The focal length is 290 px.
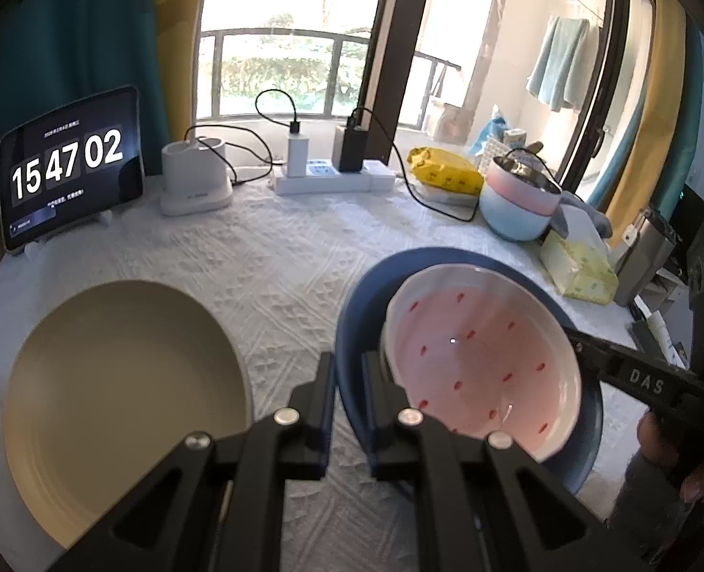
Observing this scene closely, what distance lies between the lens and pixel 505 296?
0.171 meters

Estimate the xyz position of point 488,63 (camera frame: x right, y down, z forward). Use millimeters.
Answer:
(1040, -1696, 1540)

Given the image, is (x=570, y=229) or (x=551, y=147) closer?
(x=570, y=229)

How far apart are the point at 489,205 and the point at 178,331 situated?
1.327 ft

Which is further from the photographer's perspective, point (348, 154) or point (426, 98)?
point (426, 98)

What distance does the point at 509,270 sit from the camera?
0.192 meters

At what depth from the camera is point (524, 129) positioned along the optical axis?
193.6 centimetres

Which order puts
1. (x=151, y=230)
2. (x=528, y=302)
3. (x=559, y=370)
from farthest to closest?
1. (x=151, y=230)
2. (x=528, y=302)
3. (x=559, y=370)

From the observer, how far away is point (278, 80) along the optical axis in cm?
148.4

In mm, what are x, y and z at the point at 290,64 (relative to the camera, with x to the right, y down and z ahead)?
(-383, -1413, 1422)

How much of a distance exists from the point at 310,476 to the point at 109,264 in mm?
303

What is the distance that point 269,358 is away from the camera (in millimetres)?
202

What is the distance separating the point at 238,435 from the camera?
0.073 m

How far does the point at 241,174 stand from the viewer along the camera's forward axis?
1.307 feet

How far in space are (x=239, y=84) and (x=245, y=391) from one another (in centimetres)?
194.4

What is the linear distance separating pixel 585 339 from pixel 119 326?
32.8 centimetres

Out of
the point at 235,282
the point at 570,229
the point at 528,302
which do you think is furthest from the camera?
the point at 570,229

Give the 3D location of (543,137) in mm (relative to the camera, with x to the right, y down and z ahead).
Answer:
(1577, -1226, 1781)

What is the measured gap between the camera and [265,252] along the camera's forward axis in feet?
0.939

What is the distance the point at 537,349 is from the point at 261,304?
21.3 cm

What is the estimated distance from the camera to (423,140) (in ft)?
6.424

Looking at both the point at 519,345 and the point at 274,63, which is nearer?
the point at 519,345

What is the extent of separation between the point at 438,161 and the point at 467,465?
0.443m
